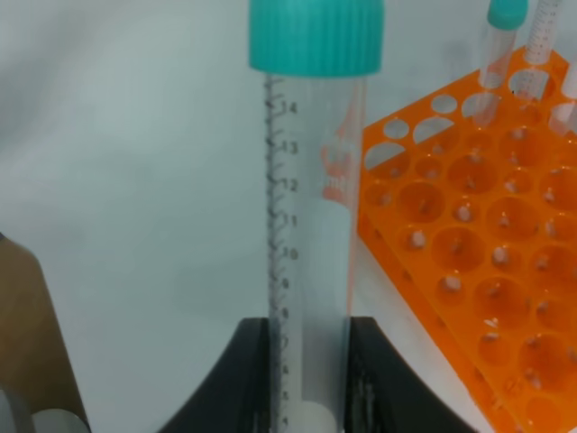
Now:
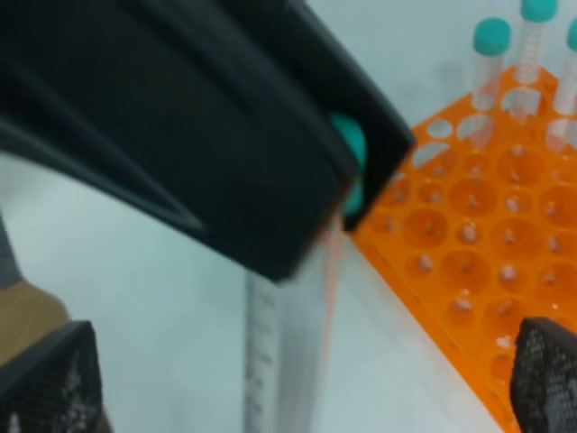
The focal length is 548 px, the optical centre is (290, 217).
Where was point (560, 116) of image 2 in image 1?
[567, 100]
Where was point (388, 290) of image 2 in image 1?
[377, 265]
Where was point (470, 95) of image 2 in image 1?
[478, 72]
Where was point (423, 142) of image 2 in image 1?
[426, 115]
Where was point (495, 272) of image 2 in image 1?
[489, 251]
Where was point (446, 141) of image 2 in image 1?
[450, 117]
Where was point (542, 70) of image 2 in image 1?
[553, 53]
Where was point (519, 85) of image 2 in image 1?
[528, 66]
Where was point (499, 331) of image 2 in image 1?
[488, 312]
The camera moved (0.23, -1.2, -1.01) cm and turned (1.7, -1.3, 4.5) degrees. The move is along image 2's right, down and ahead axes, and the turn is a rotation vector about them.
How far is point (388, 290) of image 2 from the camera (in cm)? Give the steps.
In image 1: (377, 265)
Lens distortion: small
Corrected for the turn = (377, 265) rotated by (-1.7, 1.3, -4.5) degrees = (394, 274)
Shift in y = 274 − 290 = -16 px
Pixels from centre = 274 − 217 = 57 px
Depth = (focal length × move down − pixels from centre × move ahead) / shift = (548 × (-1.2) − 57 × (-1.01)) / (-16) = (-657.6 − (-57.57)) / (-16) = -600.03 / (-16) = 37.5 cm
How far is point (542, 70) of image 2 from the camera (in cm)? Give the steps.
In image 1: (553, 53)
Lens distortion: small
Corrected for the turn = (553, 53) rotated by (-1.7, 1.3, -4.5) degrees = (553, 48)
Shift in y = 48 − 70 = -22 px
Pixels from centre = 48 − 217 = -169 px
Depth = (focal length × move down − pixels from centre × move ahead) / shift = (548 × (-1.2) − (-169) × (-1.01)) / (-22) = (-657.6 − 170.69) / (-22) = -828.29 / (-22) = 37.6 cm
